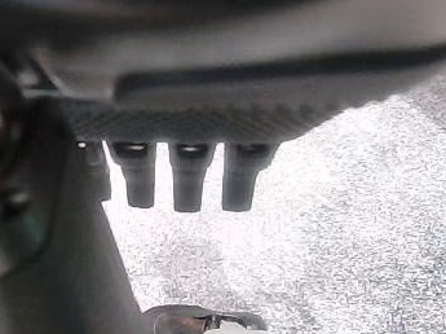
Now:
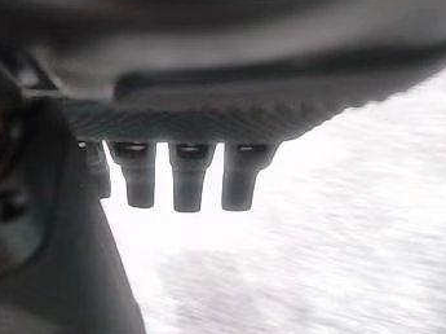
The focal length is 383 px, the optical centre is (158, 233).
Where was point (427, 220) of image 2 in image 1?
[303, 181]
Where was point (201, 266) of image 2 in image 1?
[136, 231]
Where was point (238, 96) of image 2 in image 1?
on the gripper
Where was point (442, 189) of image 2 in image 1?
[314, 156]
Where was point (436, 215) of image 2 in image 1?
[309, 177]
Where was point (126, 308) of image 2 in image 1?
on the gripper
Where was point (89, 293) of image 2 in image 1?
on the gripper
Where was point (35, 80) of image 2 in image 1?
on the gripper
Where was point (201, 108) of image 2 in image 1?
on the gripper
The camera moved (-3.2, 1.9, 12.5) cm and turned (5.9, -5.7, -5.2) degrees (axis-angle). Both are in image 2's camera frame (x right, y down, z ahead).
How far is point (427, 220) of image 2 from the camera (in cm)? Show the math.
Same point in image 1: (303, 181)
Lens distortion: small
With the camera's turn undone = (303, 181) rotated by (-5.9, 5.7, 5.2) degrees = (350, 235)
Parallax in x = 350 - 427 = -77 px
Pixels from centre = 350 - 158 = 192 px
Depth = (focal length * move right - pixels from centre * move ahead) / parallax = (383 * (-3.2) - 192 * 12.5) / (-77) = (-1225.6 - 2400) / (-77) = -3625.6 / (-77) = 47.1 cm
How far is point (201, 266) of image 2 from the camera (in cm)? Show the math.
Same point in image 1: (136, 231)
Lens distortion: small
With the camera's turn undone = (136, 231) rotated by (-5.9, 5.7, 5.2) degrees = (173, 270)
Parallax in x = 173 - 201 = -28 px
Pixels from centre = 173 - 158 = 15 px
Depth = (focal length * move right - pixels from centre * move ahead) / parallax = (383 * (-3.2) - 15 * 12.5) / (-28) = (-1225.6 - 187.5) / (-28) = -1413.1 / (-28) = 50.5 cm
